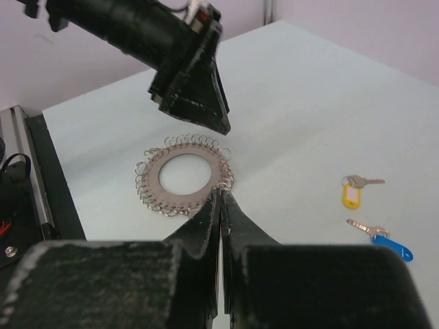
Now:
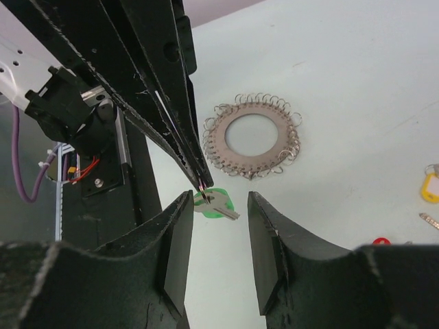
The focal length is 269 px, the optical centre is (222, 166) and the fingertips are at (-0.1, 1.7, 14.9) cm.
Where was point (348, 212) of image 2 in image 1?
[288, 230]
